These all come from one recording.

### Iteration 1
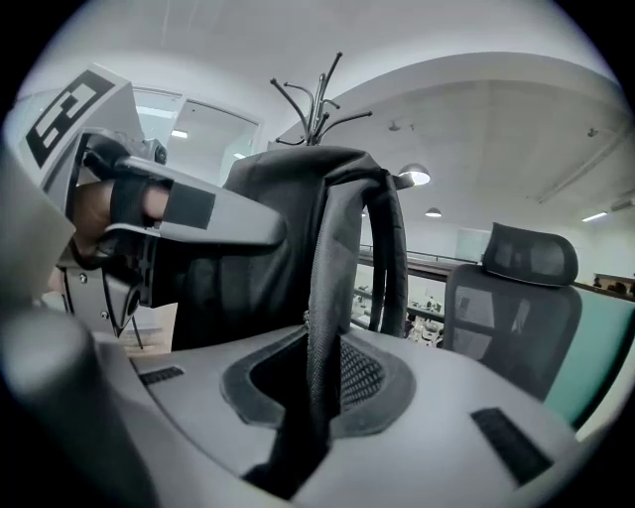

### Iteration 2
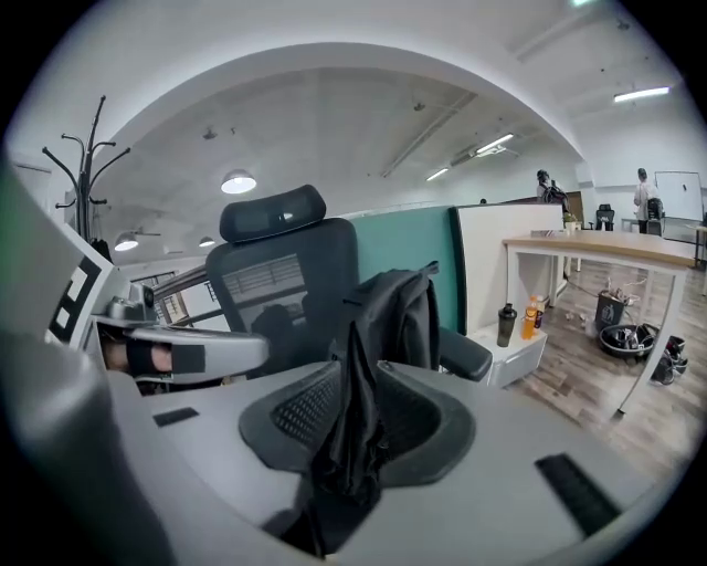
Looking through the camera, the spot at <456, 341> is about 1 ft away.
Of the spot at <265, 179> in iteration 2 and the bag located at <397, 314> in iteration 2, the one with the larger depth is the spot at <265, 179> in iteration 2.
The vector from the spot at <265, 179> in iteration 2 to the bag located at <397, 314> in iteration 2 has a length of 16 ft.
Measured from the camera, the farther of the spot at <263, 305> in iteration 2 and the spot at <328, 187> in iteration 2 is the spot at <328, 187> in iteration 2.
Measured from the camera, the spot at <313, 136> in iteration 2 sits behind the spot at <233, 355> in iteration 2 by 9 ft.
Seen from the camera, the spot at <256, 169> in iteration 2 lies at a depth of 10 ft.
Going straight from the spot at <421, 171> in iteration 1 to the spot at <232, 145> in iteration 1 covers 9 ft.
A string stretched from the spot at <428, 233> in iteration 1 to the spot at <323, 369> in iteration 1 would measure 19 ft.
